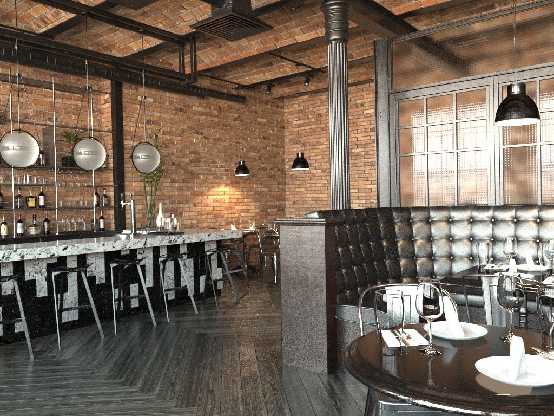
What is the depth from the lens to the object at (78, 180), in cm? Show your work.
Edges: (78, 171), (77, 188)
Physical size parallel to the image plane ≈ 25.0 cm
Apparent size = √((78 − 77)² + (188 − 171)²) = 17 px
Focal length ≈ 480 px
Distance from the camera = focal length × physical size / apparent size = 480 × 25.0 / 17 = 705.9 cm
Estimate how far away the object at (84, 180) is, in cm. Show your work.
Edges: (83, 170), (83, 188)
Physical size parallel to the image plane ≈ 25.6 cm
Apparent size = 188 − 170 = 18 px
Distance from the camera = focal length × physical size / apparent size = 480 × 25.6 / 18 = 682.7 cm
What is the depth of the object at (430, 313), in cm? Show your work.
Edges: (429, 279), (429, 356)
Physical size parallel to the image plane ≈ 26.1 cm
Apparent size = 356 − 279 = 77 px
Distance from the camera = focal length × physical size / apparent size = 480 × 26.1 / 77 = 162.7 cm
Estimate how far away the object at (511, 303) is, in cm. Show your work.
Edges: (509, 273), (509, 342)
Physical size parallel to the image plane ≈ 25.4 cm
Apparent size = 342 − 273 = 69 px
Distance from the camera = focal length × physical size / apparent size = 480 × 25.4 / 69 = 176.7 cm
